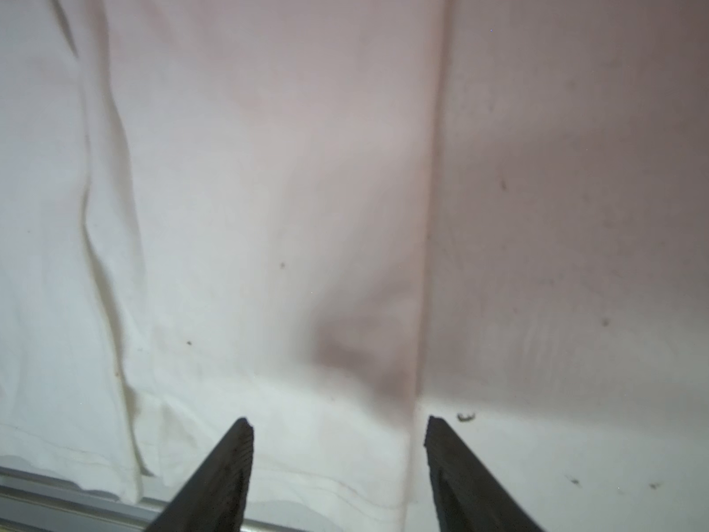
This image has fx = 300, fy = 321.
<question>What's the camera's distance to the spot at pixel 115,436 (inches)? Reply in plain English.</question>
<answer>From where the picture was taken, the spot at pixel 115,436 is about 6.1 inches away.</answer>
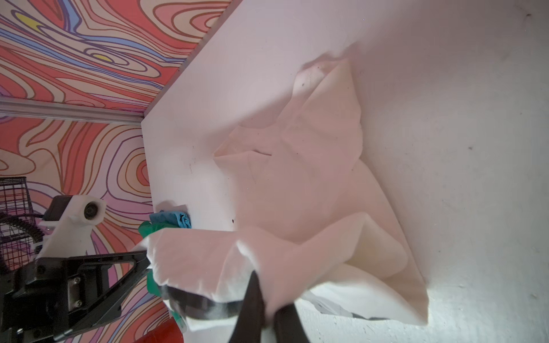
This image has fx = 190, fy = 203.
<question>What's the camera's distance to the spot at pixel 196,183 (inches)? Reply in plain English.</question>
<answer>From where the picture was taken, the spot at pixel 196,183 is about 17.5 inches away.</answer>
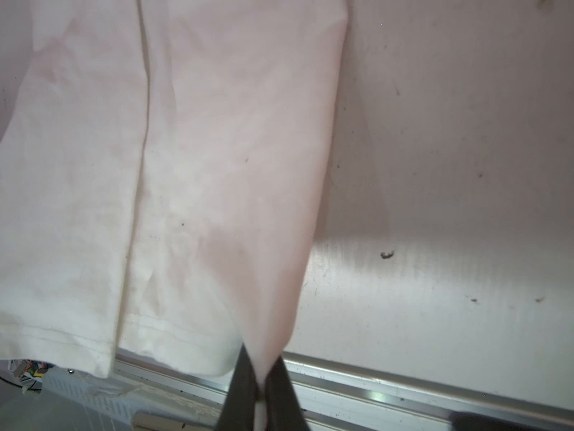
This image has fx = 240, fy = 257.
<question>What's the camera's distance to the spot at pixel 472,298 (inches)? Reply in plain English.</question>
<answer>From where the picture was taken, the spot at pixel 472,298 is about 5.9 inches away.</answer>
